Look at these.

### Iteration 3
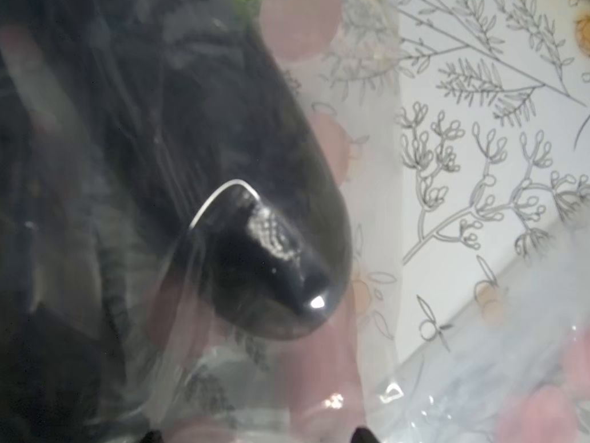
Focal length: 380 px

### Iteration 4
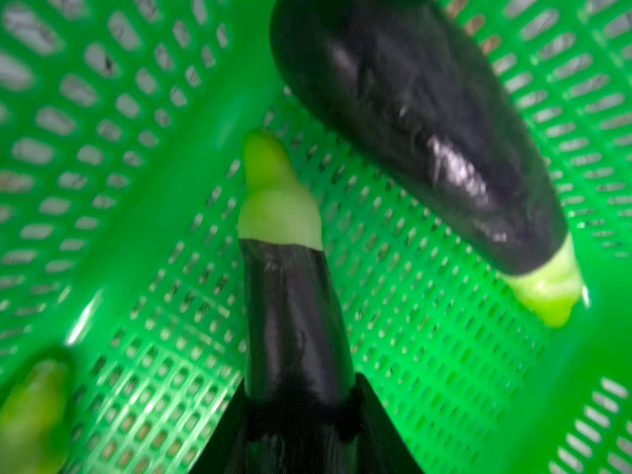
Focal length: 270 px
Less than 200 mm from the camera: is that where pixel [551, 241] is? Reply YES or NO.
YES.
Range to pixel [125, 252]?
The depth is 93 mm.
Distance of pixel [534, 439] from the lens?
Around 139 mm.
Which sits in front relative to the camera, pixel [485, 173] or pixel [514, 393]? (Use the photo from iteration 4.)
The nearer one is pixel [485, 173].
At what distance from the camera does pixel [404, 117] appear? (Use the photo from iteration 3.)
It's about 148 mm away.
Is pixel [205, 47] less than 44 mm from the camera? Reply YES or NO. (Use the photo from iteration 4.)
NO.
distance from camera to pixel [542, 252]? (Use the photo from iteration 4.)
89 mm, roughly.
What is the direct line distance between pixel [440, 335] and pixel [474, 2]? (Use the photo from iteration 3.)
127 mm
